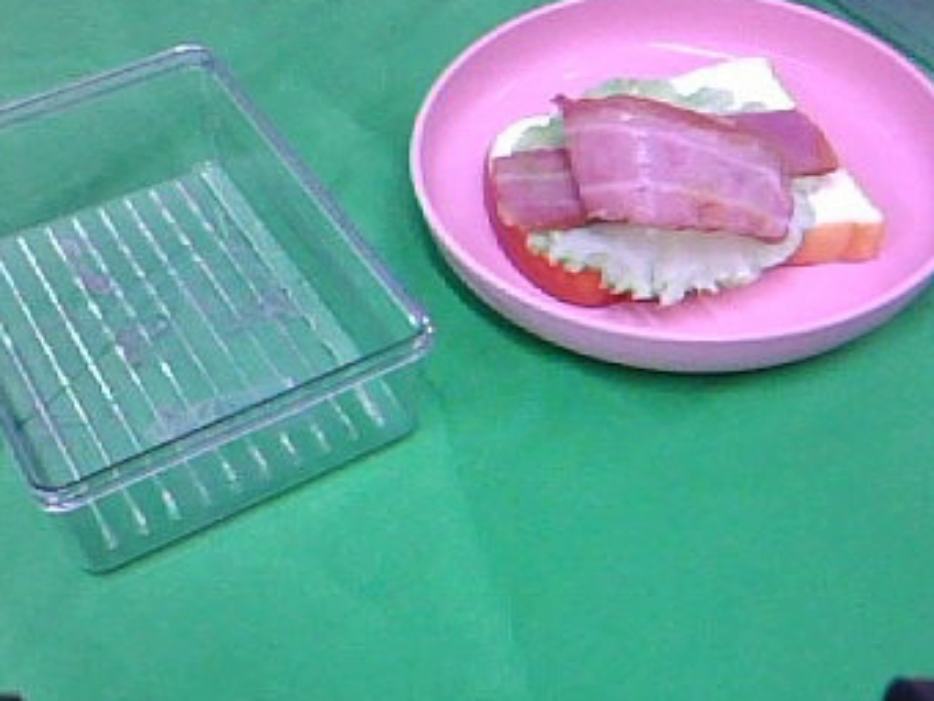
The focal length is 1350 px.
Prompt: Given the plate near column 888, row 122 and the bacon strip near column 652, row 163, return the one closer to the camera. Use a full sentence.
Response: Measured from the camera, the closer of the plate near column 888, row 122 and the bacon strip near column 652, row 163 is the bacon strip.

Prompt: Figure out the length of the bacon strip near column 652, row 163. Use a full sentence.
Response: Taking its longest dimension, the bacon strip near column 652, row 163 measures about 0.079 metres.

